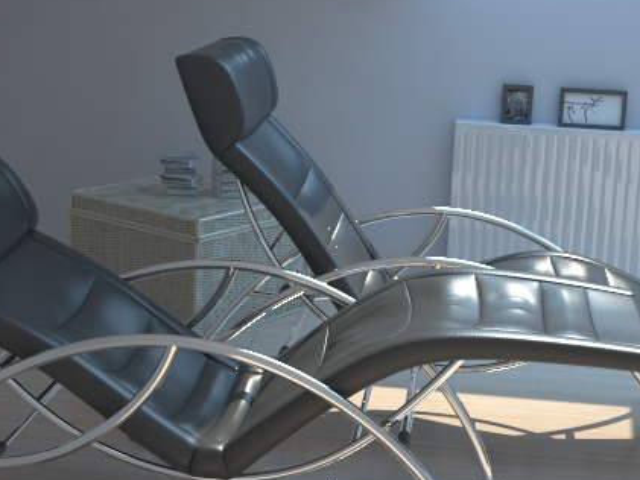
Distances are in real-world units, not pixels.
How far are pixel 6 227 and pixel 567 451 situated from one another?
1947mm

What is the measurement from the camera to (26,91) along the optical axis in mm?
6469

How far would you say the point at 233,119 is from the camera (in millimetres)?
4147

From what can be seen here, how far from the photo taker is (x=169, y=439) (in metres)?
3.37

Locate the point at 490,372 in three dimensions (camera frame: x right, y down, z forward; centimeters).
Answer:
(65, 51, 518)

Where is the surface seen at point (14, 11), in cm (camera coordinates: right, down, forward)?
(-146, -109, 639)

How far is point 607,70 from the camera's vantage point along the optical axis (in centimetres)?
611

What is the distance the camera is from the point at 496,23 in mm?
6126

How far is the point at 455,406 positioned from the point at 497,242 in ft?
7.59

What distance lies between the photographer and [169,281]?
5382 millimetres

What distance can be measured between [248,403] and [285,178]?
976 millimetres

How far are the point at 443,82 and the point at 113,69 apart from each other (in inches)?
61.7

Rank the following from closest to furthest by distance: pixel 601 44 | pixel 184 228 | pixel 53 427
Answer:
pixel 53 427, pixel 184 228, pixel 601 44

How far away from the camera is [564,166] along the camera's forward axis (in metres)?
6.11

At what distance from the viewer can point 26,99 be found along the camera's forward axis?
6.48 metres

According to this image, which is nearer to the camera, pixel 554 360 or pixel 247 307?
pixel 554 360

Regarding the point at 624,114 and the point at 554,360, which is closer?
the point at 554,360

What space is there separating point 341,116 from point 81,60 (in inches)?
50.1

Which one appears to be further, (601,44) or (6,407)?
(601,44)

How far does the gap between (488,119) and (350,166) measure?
2.25 ft

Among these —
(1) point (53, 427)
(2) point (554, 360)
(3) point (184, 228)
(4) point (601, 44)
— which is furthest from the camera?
(4) point (601, 44)

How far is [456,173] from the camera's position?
6180 mm

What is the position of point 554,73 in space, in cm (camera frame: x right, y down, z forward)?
(107, -76, 615)
